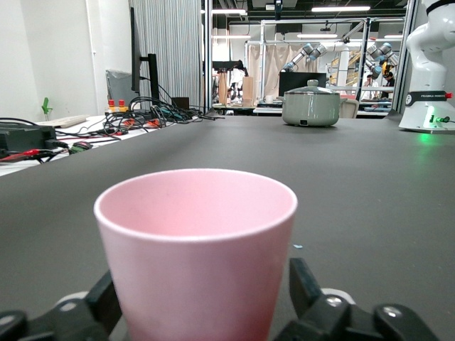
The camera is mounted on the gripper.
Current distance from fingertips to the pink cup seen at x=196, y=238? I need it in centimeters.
About 10.0 cm.
